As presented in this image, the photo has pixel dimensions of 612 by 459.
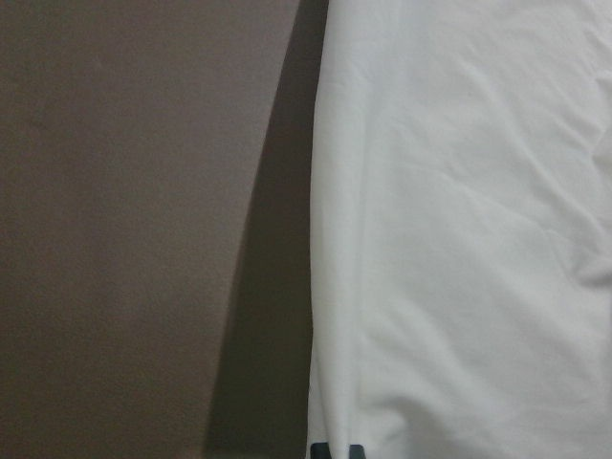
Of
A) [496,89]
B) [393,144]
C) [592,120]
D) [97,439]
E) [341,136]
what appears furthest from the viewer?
[592,120]

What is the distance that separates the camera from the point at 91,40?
0.173m

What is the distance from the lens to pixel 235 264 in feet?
0.614

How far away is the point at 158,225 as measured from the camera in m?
0.174

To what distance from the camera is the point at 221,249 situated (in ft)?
0.607

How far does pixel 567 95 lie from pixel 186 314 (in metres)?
0.308

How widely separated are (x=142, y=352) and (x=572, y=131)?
1.023 ft

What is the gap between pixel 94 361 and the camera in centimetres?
15.6

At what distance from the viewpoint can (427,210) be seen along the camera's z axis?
0.245 m

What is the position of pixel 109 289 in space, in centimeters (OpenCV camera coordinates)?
(-7.2, 2.1, 16.2)

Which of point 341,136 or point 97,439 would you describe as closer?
point 97,439

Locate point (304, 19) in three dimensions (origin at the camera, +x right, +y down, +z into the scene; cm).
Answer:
(-0.1, -10.7, 22.5)

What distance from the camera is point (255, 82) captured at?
8.10 inches

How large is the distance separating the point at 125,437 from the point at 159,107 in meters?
0.126

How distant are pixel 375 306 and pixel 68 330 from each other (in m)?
0.132

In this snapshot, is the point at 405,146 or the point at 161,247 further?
the point at 405,146

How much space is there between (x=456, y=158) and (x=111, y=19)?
19.2 cm

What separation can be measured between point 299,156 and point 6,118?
0.382ft

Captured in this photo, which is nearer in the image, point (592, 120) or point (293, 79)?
point (293, 79)

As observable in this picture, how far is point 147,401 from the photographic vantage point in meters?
0.162

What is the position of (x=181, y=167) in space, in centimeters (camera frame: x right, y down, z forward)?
(-5.1, -2.6, 18.2)

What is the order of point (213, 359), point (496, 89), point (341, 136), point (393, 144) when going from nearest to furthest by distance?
point (213, 359) < point (341, 136) < point (393, 144) < point (496, 89)

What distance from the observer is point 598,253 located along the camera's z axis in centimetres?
30.5
